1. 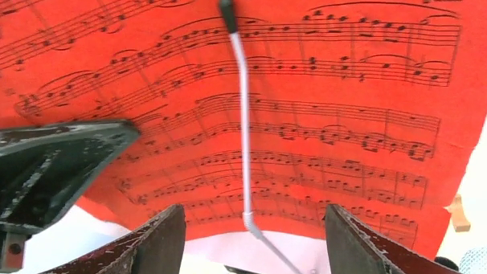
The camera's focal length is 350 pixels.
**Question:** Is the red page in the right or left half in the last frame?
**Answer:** Left.

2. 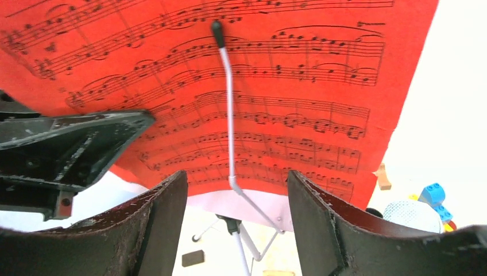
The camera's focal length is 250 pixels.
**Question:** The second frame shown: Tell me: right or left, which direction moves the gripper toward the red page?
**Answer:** Left.

